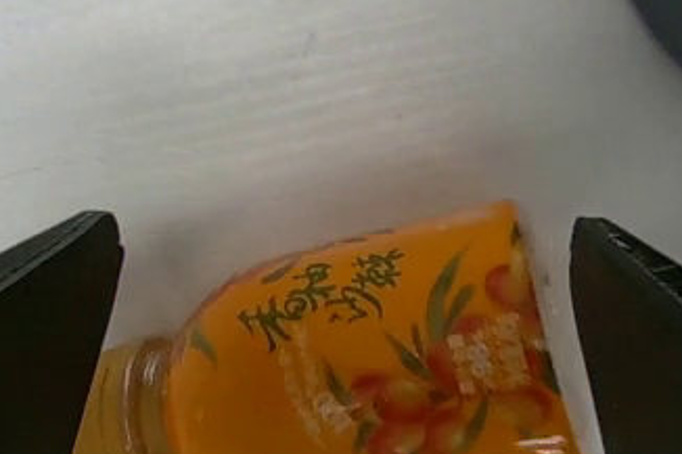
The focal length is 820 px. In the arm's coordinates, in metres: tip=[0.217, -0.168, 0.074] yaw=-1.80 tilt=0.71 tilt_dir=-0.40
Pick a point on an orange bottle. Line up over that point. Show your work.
Orange bottle: at (304, 404)
Spot straight below the gripper: (313, 161)
Offset right in the picture: about -0.007 m
Offset up in the picture: about -0.035 m
Picture right, in the arm's axes = (cos(yaw), sin(yaw)) = (cos(-1.80), sin(-1.80)) = (-0.227, -0.974)
Picture up, in the arm's axes = (-sin(yaw), cos(yaw)) = (0.974, -0.227)
Move = offset right * picture right + offset up * picture up = -0.007 * (-0.227, -0.974) + (-0.035) * (0.974, -0.227) = (-0.033, 0.015) m
Goal = tip + move = (0.217, -0.168) + (-0.033, 0.015) = (0.184, -0.153) m
Distance to move = sqrt((-0.033)^2 + 0.015^2) = 0.036 m
Lined up before moving (within 0.02 m)? 0.036 >= 0.02, so no
